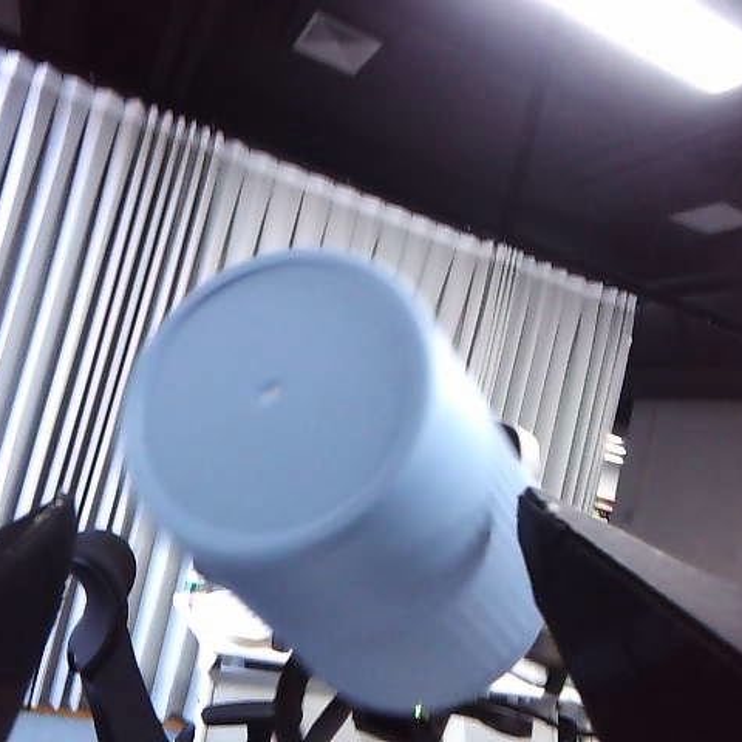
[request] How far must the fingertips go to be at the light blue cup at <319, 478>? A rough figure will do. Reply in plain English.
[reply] Right now, the light blue cup at <319, 478> is 2 centimeters from the gripper tips.
